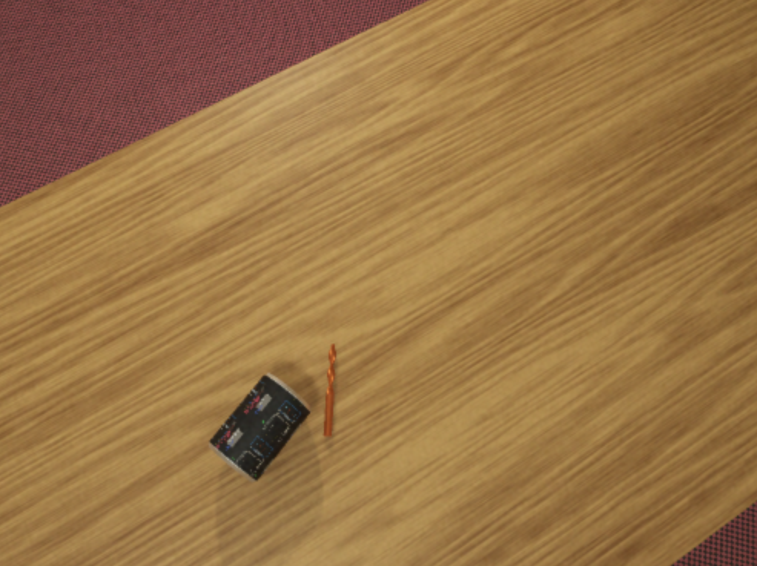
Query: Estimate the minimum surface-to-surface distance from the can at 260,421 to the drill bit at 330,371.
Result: 0.023 m
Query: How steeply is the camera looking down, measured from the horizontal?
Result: 69 deg
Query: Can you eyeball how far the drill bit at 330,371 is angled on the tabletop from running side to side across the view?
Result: 88 deg
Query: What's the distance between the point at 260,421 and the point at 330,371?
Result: 0.126 m
